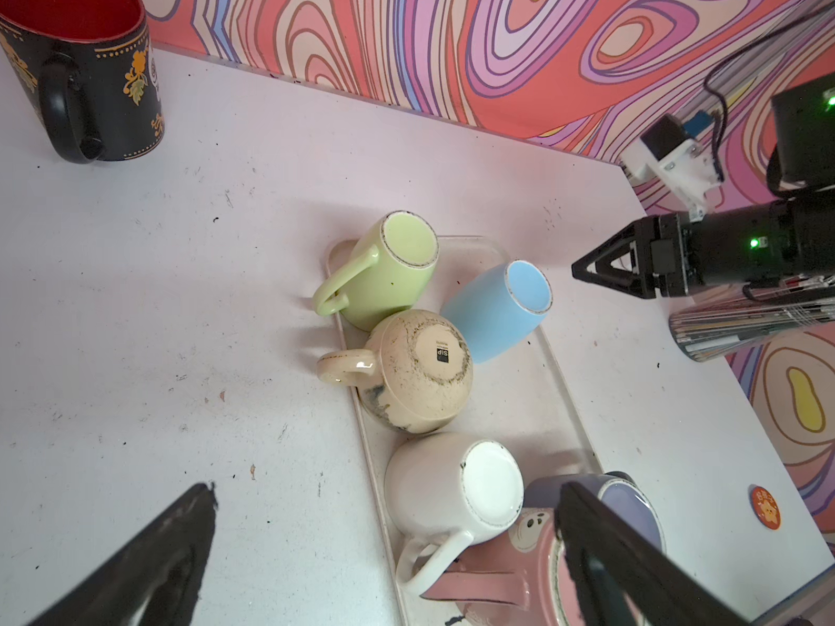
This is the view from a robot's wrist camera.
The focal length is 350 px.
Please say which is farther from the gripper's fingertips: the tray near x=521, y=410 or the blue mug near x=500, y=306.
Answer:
tray
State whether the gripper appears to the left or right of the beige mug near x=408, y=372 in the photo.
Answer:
left
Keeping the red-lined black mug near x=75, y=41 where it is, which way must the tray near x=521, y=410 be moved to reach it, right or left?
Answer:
left
